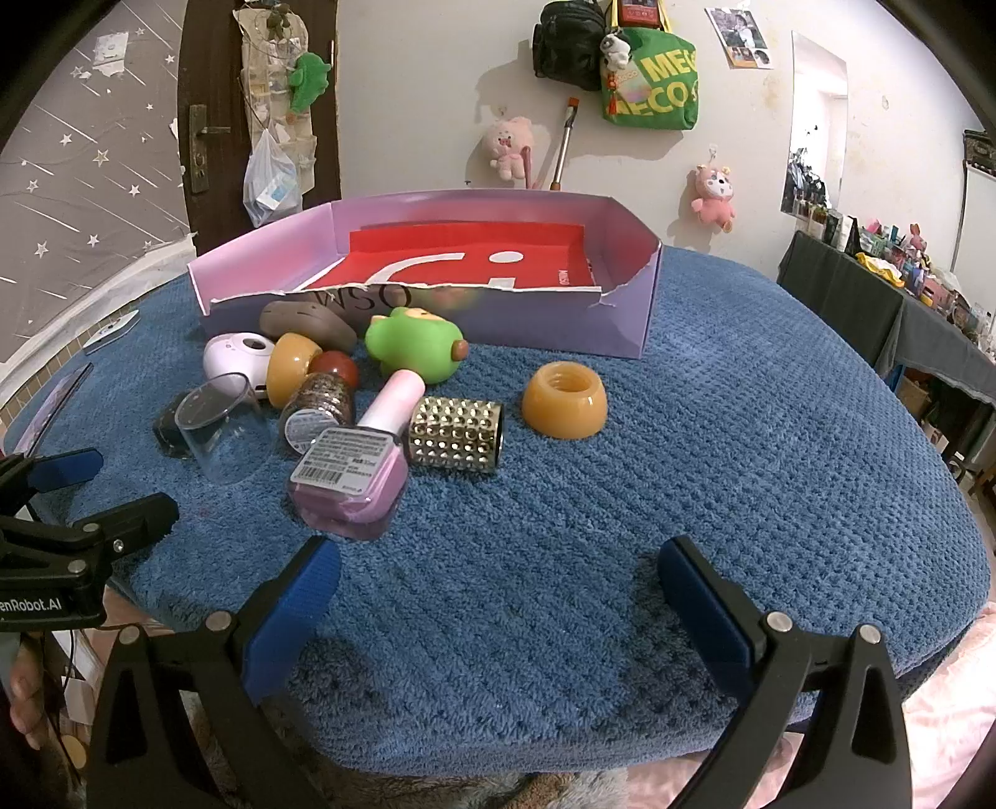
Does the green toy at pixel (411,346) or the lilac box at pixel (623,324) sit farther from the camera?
lilac box
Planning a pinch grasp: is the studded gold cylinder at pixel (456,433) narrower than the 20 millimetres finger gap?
no
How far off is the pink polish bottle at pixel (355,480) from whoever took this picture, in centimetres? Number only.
11.0
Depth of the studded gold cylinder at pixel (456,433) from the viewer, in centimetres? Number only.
12.9
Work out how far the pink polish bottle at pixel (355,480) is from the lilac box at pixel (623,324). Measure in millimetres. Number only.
150
